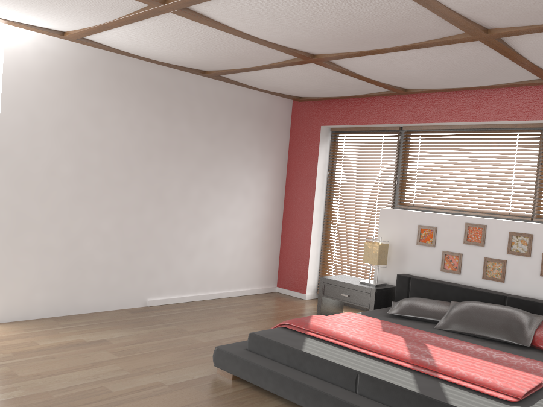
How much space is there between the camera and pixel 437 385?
9.50ft

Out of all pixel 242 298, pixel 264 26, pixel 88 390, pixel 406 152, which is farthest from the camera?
pixel 242 298

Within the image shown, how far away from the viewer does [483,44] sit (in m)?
3.57

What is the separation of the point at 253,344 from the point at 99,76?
286 cm

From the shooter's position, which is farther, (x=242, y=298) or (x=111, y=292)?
(x=242, y=298)

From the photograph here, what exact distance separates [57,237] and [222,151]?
2039 mm

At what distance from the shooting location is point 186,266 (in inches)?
227

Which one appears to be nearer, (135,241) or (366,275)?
(135,241)

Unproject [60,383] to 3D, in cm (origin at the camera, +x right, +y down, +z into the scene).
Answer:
(-130, 111, 329)

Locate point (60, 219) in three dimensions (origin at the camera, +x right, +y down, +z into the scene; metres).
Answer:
(-1.87, 0.14, 4.76)

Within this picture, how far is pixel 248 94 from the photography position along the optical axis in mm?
6209

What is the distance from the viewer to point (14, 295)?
14.9 feet

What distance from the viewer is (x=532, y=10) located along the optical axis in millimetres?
2770

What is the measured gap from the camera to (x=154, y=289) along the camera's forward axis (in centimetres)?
551

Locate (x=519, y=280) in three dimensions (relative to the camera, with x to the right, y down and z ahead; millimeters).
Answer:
(2163, 673, 4619)

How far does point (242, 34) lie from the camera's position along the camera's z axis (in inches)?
148

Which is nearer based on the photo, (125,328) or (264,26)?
(264,26)

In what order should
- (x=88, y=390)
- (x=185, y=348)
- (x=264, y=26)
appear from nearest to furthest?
1. (x=88, y=390)
2. (x=264, y=26)
3. (x=185, y=348)

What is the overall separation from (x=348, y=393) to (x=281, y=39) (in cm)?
237

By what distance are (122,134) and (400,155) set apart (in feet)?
9.61

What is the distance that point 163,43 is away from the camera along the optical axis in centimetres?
409

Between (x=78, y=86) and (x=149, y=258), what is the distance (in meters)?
1.79

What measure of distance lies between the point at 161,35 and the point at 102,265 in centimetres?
229
